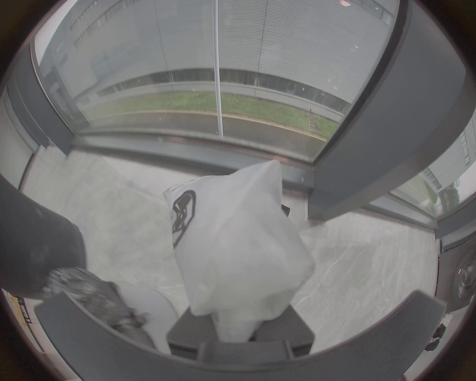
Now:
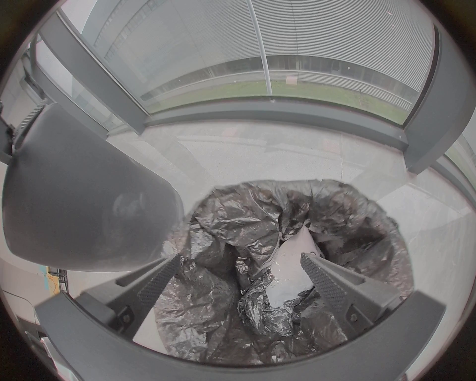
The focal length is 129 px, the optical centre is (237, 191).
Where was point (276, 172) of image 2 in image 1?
[146, 226]
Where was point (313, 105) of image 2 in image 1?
[197, 147]
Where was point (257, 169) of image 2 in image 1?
[132, 221]
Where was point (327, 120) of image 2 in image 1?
[206, 167]
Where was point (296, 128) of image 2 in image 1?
[177, 173]
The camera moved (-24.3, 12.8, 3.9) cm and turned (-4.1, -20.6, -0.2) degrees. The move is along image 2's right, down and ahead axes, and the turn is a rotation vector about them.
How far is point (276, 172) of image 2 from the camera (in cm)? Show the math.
Same point in image 1: (146, 226)
Lens distortion: too large to triangulate
Depth: about 35.5 cm
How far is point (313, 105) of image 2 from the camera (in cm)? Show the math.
Same point in image 1: (197, 147)
Lens distortion: too large to triangulate
Depth: about 34.8 cm
